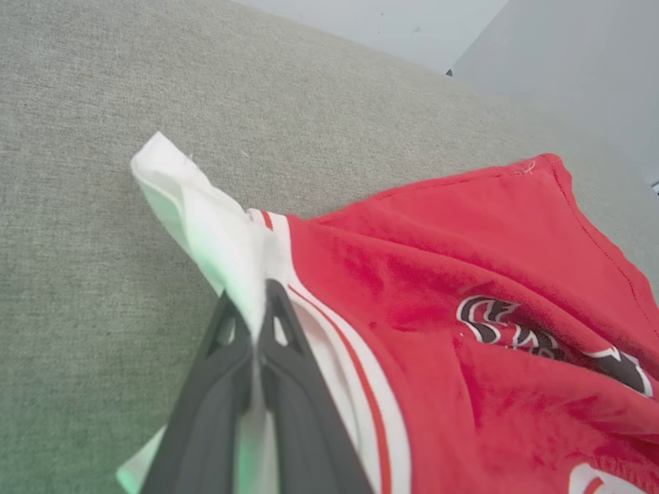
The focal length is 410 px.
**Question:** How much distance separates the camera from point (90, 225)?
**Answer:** 13.9 centimetres

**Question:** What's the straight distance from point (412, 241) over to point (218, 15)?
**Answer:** 19.7 centimetres

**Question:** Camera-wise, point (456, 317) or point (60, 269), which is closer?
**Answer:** point (60, 269)

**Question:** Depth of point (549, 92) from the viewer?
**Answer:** 88.3 centimetres

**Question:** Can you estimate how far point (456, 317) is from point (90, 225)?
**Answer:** 16.0 centimetres

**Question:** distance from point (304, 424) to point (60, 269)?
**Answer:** 10.7 centimetres

